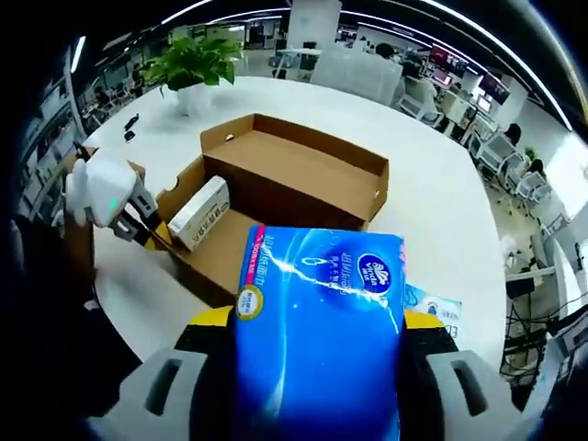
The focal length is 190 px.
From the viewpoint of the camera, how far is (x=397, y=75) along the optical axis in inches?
26.83

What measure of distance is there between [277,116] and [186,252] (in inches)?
19.64

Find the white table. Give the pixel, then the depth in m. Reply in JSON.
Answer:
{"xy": [441, 201], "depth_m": 0.420}

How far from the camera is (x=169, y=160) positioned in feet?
1.33

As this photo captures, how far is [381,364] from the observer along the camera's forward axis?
6.5cm

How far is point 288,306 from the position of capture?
7.9 centimetres

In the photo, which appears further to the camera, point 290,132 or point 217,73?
point 217,73

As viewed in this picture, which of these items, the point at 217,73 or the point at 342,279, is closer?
the point at 342,279

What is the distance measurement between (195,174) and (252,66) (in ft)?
15.67

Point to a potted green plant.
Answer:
[193,64]

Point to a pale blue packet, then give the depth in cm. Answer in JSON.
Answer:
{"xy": [437, 307], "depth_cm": 20.5}

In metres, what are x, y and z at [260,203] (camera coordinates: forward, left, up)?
(0.306, 0.077, 0.035)

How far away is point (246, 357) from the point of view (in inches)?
2.66

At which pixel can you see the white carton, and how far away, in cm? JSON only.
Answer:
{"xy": [200, 211], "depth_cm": 26.0}

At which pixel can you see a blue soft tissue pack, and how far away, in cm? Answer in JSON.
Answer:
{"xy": [322, 332], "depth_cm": 7.4}

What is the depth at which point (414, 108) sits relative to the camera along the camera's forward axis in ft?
5.53

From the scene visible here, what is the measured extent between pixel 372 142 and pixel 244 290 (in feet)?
1.84

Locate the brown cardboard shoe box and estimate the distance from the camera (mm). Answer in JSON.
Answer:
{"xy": [303, 137], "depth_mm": 356}

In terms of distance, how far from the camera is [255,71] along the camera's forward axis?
322.8 cm

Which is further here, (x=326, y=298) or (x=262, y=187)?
(x=262, y=187)

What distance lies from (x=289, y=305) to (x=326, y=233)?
1.54 inches

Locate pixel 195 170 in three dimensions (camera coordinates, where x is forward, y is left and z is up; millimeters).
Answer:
(279, 191, 92)

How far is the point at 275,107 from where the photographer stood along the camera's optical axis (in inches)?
23.55
